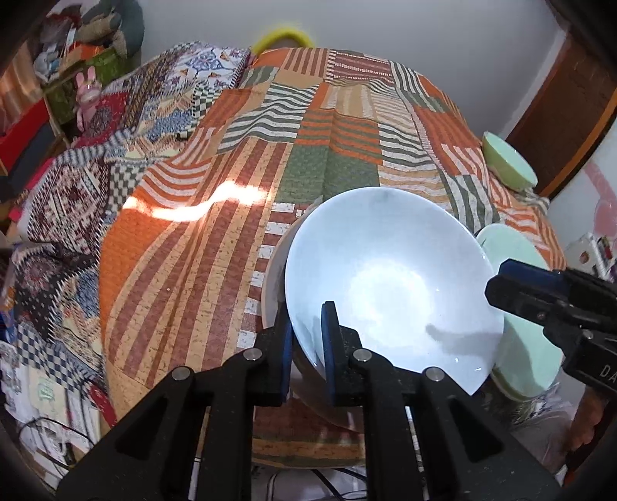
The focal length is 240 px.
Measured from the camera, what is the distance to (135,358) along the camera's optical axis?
0.128 metres

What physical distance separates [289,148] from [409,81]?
576 mm

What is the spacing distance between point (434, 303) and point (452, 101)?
86.6 cm

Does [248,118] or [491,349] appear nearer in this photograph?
[491,349]

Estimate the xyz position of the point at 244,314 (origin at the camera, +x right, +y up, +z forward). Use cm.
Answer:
(-4.3, -4.4, 15.1)

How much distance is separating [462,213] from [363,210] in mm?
153

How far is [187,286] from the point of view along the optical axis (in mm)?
154

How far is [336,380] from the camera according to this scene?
6.8 cm

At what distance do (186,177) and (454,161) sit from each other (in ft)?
1.259

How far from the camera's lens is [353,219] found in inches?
5.90

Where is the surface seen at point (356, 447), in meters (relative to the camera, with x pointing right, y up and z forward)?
(0.030, -0.124, 0.107)

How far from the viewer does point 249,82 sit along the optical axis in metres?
0.449

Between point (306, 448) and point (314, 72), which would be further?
point (314, 72)

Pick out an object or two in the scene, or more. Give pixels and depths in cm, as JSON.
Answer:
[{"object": "pale blue plate", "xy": [390, 293], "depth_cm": 15.6}, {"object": "beige dish", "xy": [275, 278], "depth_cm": 14.0}, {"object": "patchwork bedspread", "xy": [239, 231], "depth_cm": 18.8}]

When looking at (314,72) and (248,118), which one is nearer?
(248,118)

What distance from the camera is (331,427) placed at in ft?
0.382

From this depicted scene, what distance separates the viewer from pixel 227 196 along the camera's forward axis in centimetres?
20.6

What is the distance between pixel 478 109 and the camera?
1.387 metres
